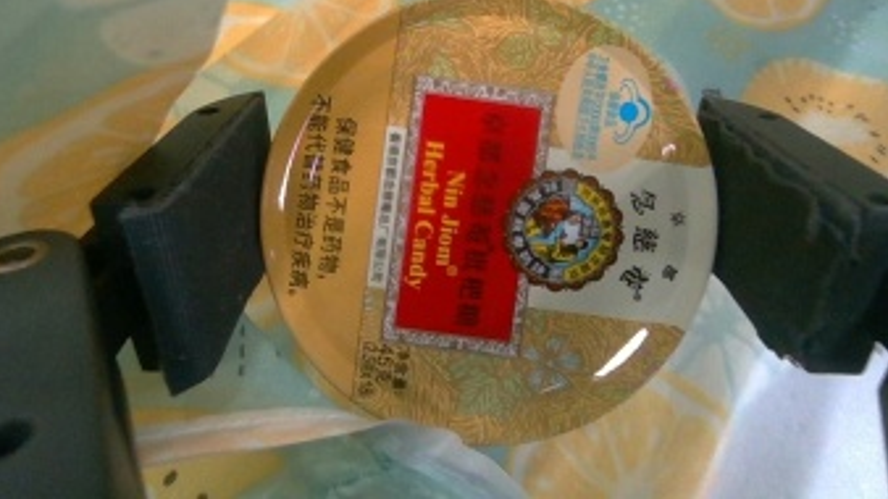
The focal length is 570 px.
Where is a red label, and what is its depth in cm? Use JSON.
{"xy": [476, 135], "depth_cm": 8.0}
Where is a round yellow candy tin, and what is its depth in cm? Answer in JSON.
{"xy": [489, 219], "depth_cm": 8.0}
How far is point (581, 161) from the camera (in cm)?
8.0
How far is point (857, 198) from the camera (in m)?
0.066
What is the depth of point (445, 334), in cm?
8.0
